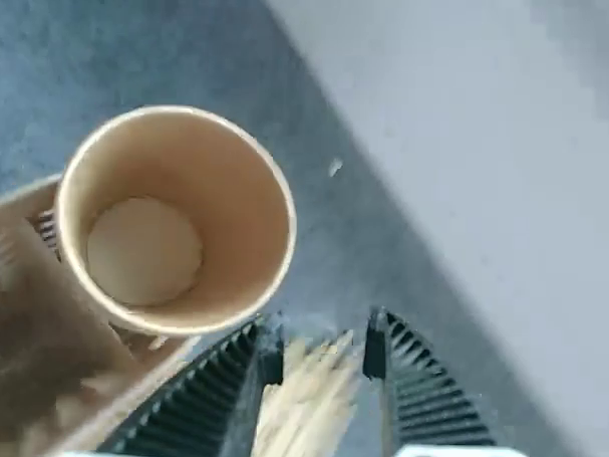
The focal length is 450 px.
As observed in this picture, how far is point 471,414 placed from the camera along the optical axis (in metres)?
0.088

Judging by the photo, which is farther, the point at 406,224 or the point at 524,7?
the point at 406,224

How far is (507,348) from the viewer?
20.00 inches

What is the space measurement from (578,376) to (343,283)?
10.09 inches

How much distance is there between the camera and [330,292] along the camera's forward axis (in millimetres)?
448

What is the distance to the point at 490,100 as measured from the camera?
36.8 centimetres

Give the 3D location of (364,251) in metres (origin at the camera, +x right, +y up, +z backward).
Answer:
(0.066, -0.025, -0.493)

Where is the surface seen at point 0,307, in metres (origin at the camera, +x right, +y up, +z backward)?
(-0.187, -0.049, -0.281)

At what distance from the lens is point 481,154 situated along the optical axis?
396 mm

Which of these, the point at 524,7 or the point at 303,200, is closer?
the point at 524,7

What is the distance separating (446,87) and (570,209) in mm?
143

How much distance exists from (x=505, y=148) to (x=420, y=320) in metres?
0.220

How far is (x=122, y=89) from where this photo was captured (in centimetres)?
37.4

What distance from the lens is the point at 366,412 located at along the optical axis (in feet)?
1.407

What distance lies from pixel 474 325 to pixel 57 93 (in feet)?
1.524

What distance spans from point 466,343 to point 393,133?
255mm

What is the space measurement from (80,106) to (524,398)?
540 mm

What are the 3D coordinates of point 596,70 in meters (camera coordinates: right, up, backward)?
(0.199, 0.107, -0.306)

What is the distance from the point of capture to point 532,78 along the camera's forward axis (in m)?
0.339

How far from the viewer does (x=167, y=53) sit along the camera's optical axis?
41.0cm
